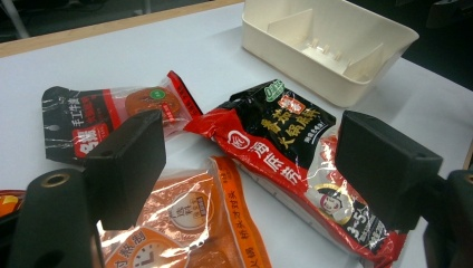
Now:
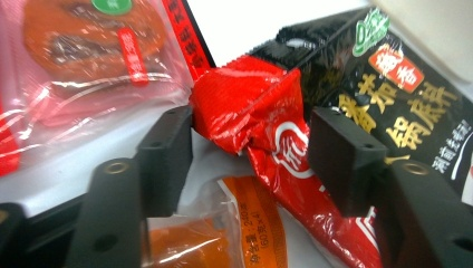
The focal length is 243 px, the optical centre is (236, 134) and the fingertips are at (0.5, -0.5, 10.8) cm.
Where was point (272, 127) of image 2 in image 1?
[226, 131]
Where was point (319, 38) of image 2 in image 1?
[247, 96]
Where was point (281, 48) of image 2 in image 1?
[231, 103]
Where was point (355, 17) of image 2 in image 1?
[265, 85]
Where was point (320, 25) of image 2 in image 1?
[249, 91]
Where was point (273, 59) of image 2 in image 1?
[226, 107]
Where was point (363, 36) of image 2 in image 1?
[270, 93]
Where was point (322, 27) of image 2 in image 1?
[250, 91]
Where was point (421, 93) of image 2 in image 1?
[303, 113]
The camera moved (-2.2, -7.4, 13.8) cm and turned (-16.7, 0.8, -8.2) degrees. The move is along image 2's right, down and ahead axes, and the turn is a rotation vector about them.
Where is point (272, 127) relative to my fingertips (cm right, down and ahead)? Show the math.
Match in image 1: (226, 131)
Lens distortion: small
Corrected for the turn = (226, 131) rotated by (16.7, -0.8, 8.2) degrees = (228, 56)
Disparity in y = 56 - 127 = -71 px
Pixels from centre = 56 - 134 = -78 px
Depth = (focal length * move down - pixels from centre * move ahead) / disparity = (243 * (-7.4) - (-78) * 13.8) / (-71) = (-1798.2 - (-1076.4)) / (-71) = -721.8 / (-71) = 10.2 cm
Right of the camera = (x - centre x) * depth / focal length = (272 - 236) * 10.2 / 243 = 1.5 cm
Down from the camera = (y - centre y) * depth / focal length = (127 - 134) * 10.2 / 243 = -0.3 cm
Offset = (right, down, depth) - fingertips = (1.5, -0.3, 10.2) - (0.5, -0.5, 10.8) = (1.0, 0.2, -0.6) cm
Is that point where the fingertips would close? yes
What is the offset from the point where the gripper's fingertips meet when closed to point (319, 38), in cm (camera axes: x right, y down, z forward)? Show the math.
Match in image 1: (247, 96)
Lens distortion: small
Corrected for the turn = (247, 96) rotated by (16.7, -0.8, 8.2) degrees = (256, 20)
Disparity in x = 256 - 319 = -63 px
Pixels from centre = 256 - 236 = 20 px
Depth = (focal length * move right - pixels from centre * move ahead) / disparity = (243 * (-2.2) - 20 * 13.8) / (-63) = (-534.6 - 276) / (-63) = -810.6 / (-63) = 12.9 cm
Right of the camera = (x - centre x) * depth / focal length = (319 - 236) * 12.9 / 243 = 4.4 cm
Down from the camera = (y - centre y) * depth / focal length = (38 - 134) * 12.9 / 243 = -5.1 cm
Offset = (right, down, depth) - fingertips = (4.4, -5.1, 12.9) - (0.5, -0.5, 10.8) = (3.9, -4.6, 2.1) cm
Is that point where the fingertips would close? no
